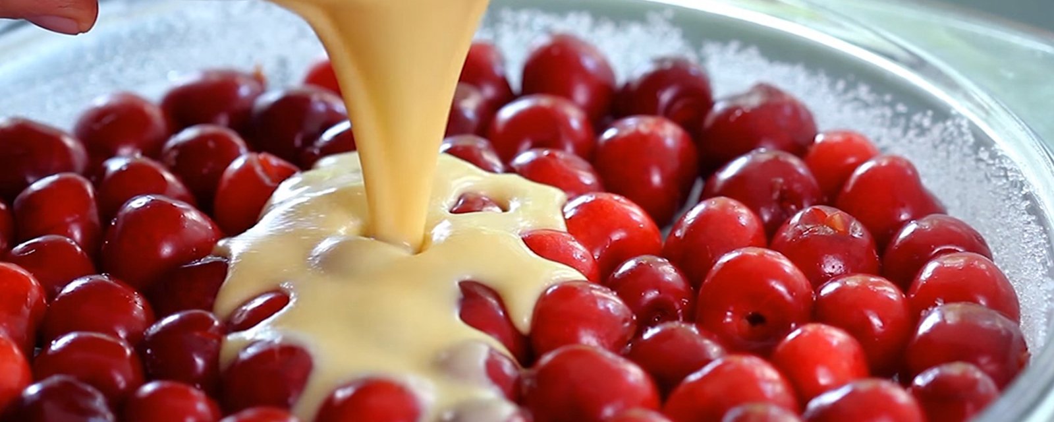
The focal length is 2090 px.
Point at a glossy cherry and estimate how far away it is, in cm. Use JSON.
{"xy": [753, 300], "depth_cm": 36.9}
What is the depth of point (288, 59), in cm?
50.6
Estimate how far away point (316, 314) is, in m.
0.360
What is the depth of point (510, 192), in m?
0.403
